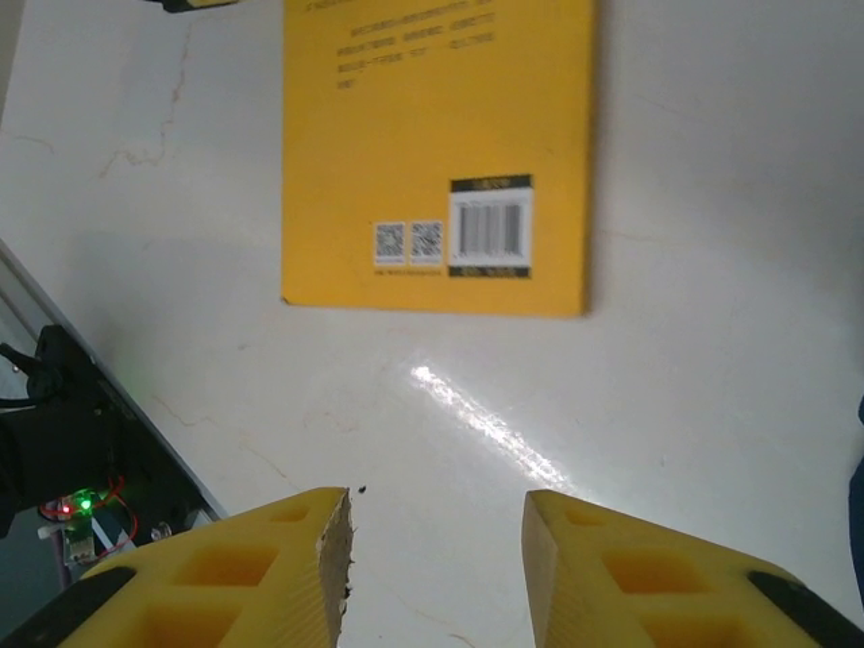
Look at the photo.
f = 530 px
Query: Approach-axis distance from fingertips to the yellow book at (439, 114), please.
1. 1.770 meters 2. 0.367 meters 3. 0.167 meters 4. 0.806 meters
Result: 3.
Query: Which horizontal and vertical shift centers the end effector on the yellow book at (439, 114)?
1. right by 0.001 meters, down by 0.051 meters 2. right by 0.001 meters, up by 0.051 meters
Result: 2.
